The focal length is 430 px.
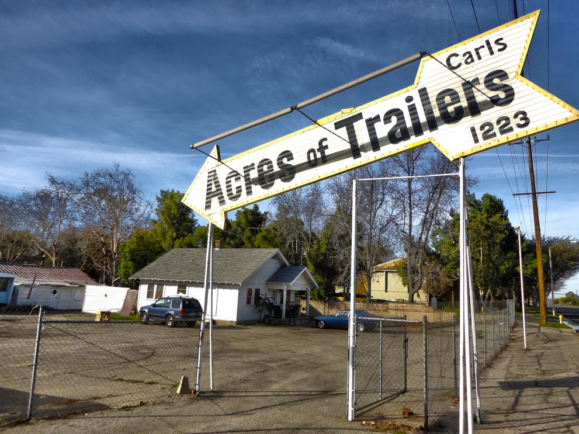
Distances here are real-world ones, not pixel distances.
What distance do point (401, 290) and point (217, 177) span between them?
172ft

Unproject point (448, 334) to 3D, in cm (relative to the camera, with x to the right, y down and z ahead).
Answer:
(778, 578, 2081)

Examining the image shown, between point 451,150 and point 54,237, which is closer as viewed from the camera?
point 451,150

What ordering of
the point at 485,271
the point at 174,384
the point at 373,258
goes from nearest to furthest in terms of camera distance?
the point at 174,384 → the point at 485,271 → the point at 373,258

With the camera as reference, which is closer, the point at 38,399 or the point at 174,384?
the point at 38,399

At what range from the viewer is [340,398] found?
795cm

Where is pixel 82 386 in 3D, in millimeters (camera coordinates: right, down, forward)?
(-3915, 3219, 8063)

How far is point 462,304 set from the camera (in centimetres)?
529

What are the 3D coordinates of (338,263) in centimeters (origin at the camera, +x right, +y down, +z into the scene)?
(417, 397, 3615)

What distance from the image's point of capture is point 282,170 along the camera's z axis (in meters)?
7.71

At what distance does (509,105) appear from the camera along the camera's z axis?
18.1 ft

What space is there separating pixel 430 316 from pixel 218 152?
25.4m

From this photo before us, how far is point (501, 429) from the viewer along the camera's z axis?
6329mm

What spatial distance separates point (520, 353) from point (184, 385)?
13299 millimetres

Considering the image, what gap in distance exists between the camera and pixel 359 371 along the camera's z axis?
11.2 m

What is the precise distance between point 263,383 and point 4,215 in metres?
50.5

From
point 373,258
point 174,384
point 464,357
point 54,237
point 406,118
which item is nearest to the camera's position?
point 464,357

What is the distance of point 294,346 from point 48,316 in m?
19.9

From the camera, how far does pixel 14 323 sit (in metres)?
21.1

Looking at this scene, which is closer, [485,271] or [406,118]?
[406,118]

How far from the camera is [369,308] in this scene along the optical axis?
31300 millimetres

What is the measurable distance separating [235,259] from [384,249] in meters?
13.3

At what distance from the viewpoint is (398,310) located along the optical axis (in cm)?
3097
